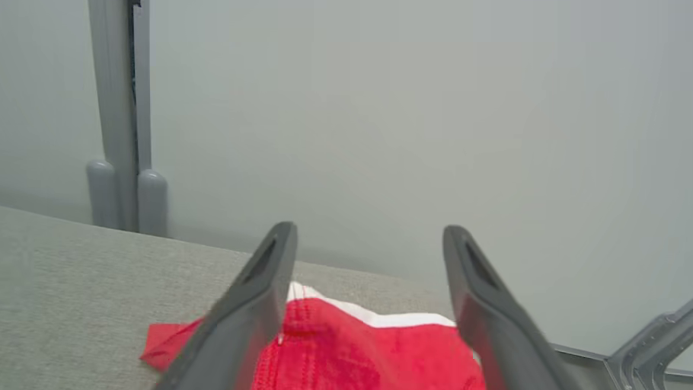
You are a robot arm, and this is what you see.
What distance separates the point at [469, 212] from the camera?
0.591 m.
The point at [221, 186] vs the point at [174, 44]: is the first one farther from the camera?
Yes.
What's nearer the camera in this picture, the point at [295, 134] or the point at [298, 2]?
The point at [298, 2].
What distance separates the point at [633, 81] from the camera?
0.460 m.
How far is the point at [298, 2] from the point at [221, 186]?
0.287 m.
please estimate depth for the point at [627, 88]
0.466 m.
